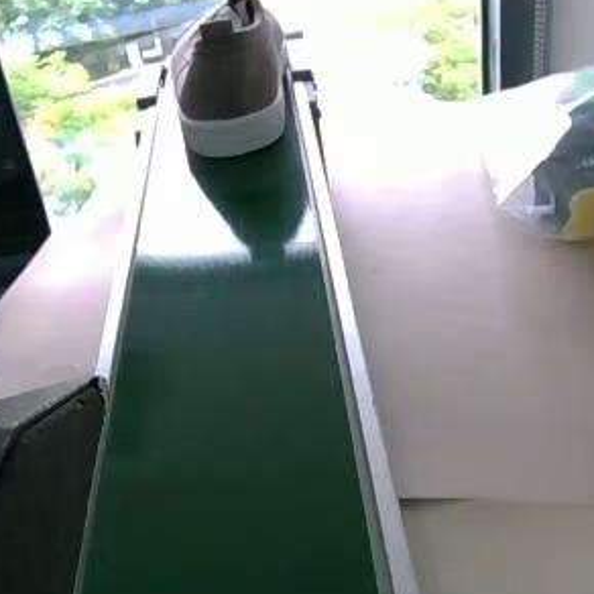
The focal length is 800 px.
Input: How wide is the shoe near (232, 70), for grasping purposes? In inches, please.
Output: roughly 2.3 inches
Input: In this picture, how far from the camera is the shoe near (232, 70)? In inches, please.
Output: roughly 14.8 inches
